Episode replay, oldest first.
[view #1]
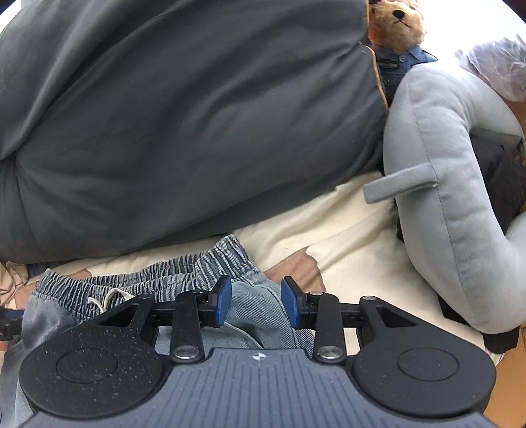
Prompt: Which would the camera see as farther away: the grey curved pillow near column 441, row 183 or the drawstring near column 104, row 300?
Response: The drawstring

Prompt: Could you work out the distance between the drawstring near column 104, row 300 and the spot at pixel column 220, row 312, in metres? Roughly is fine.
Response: 0.20 m

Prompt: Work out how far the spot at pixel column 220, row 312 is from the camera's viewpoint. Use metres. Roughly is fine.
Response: 0.09 m

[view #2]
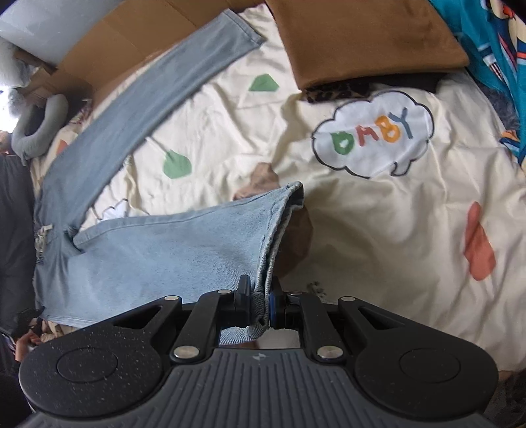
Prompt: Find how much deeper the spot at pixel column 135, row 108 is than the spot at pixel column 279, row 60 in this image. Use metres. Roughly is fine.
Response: 0.14 m

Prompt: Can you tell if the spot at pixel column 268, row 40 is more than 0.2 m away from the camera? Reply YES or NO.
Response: YES

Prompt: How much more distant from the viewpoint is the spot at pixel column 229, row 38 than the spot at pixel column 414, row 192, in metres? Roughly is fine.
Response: 0.17 m

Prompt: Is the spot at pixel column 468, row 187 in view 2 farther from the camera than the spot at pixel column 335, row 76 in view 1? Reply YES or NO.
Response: YES

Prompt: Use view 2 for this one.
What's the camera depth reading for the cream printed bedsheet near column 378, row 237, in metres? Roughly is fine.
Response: 0.28 m

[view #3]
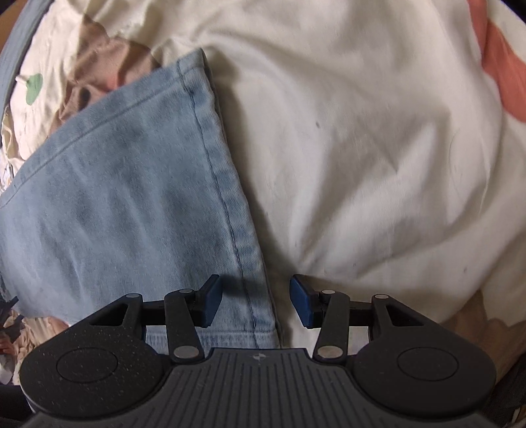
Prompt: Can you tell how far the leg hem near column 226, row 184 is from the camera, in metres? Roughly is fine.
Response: 0.15 m

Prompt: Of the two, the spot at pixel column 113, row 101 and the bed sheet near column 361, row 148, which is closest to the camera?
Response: The bed sheet near column 361, row 148

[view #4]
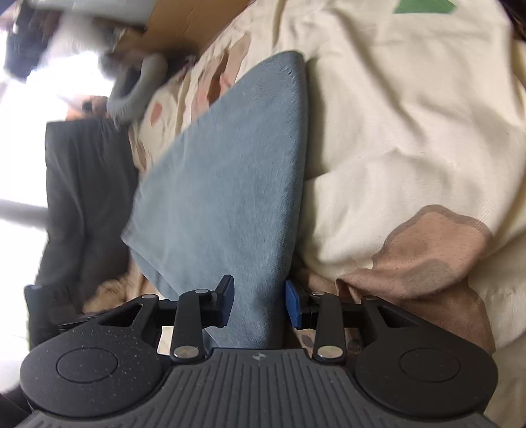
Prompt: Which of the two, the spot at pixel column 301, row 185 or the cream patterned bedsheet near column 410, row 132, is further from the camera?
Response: The spot at pixel column 301, row 185

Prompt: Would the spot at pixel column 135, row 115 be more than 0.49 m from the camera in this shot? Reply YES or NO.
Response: YES

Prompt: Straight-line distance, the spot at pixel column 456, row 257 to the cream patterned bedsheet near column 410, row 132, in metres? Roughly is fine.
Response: 0.07 m

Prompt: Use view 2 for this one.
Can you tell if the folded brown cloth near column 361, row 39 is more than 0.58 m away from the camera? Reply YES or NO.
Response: NO

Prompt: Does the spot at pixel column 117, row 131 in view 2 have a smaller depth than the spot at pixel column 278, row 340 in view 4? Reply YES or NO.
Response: NO

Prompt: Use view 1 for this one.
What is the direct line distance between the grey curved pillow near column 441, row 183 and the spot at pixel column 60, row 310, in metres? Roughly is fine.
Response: 0.37 m

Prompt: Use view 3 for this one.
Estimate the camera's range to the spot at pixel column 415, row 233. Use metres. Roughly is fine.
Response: 0.12 m

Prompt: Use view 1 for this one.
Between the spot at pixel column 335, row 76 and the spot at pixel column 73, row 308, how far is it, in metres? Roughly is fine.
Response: 0.36 m

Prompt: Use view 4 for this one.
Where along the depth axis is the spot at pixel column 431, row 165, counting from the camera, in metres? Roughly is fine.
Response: 0.10 m

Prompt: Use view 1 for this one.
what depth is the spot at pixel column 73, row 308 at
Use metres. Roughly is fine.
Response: 0.20 m

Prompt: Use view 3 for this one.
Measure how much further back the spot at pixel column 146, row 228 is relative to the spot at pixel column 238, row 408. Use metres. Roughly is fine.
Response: 0.13 m

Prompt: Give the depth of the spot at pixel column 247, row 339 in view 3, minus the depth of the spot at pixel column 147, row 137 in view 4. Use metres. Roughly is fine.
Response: -0.52 m

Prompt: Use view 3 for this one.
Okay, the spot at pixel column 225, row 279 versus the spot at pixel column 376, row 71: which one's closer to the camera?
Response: The spot at pixel column 376, row 71

